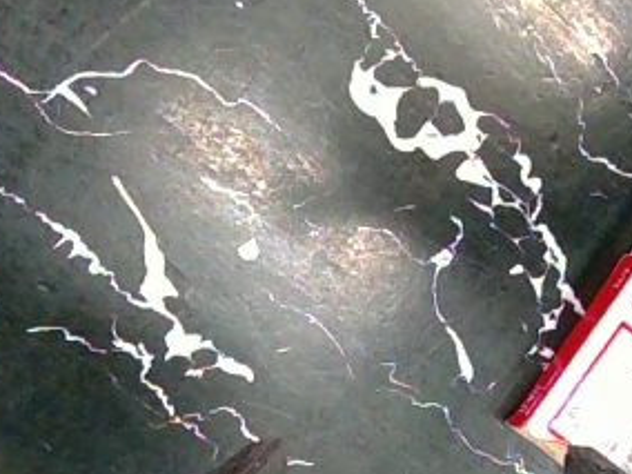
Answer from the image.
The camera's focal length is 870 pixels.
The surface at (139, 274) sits 9.3 in from the camera.
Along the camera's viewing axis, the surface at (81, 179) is 9.1 in out.
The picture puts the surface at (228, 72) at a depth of 9.5 in.
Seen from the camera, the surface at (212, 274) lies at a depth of 9.5 in.
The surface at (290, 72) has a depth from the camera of 9.6 in.
